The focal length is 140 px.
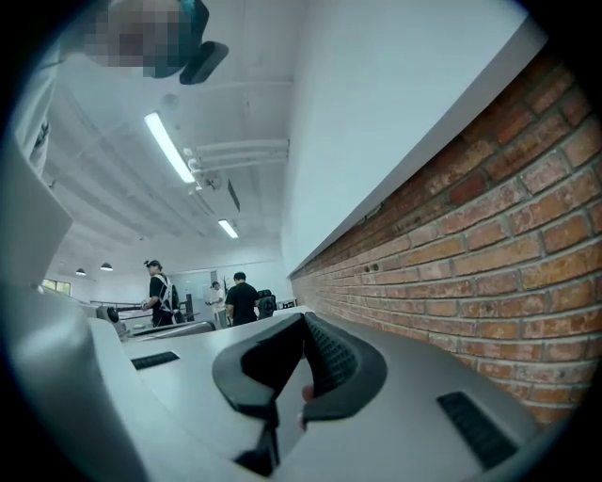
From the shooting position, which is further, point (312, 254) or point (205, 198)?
point (205, 198)

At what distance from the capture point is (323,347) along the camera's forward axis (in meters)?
0.083

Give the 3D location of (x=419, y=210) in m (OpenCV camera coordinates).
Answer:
(0.381, -0.108, 0.389)

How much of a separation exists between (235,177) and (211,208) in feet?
2.707

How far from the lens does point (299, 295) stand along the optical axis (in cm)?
330.5

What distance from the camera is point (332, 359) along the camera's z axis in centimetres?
7.3

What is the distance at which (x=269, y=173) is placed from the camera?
8.296 feet

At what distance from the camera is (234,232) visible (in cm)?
419.8

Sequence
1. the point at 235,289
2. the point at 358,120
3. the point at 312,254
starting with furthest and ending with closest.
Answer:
the point at 235,289 → the point at 312,254 → the point at 358,120

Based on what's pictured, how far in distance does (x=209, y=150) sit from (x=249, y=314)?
2402 millimetres

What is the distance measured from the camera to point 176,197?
2665 mm

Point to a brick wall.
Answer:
[488,235]

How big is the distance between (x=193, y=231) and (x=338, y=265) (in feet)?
17.699

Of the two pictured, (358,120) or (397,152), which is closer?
(397,152)

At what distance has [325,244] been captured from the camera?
3.350 feet

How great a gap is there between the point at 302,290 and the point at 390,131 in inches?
111.45

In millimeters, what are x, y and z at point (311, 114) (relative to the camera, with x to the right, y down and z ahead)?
(58, -885, 782)

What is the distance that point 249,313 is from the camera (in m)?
2.055
